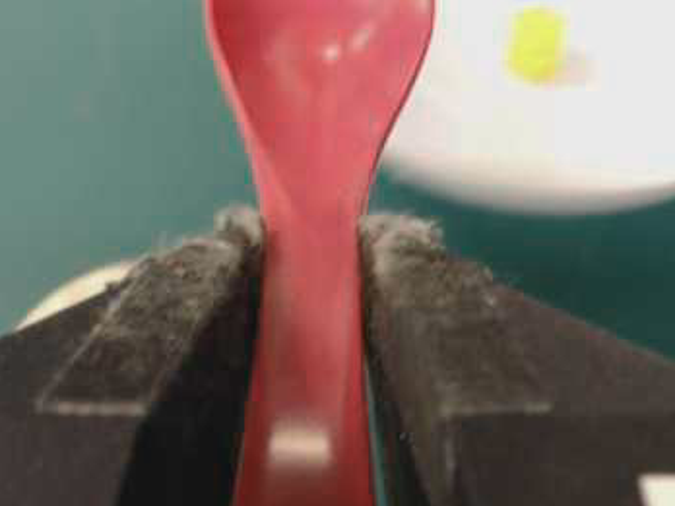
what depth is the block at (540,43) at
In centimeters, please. About 31.4cm from the camera.
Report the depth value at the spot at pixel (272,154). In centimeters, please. 15.9cm or so.
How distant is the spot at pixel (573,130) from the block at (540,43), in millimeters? It's about 23mm.
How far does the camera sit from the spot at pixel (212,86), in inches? Depth: 13.4in.
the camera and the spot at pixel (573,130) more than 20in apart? no
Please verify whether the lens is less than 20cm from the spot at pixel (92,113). no
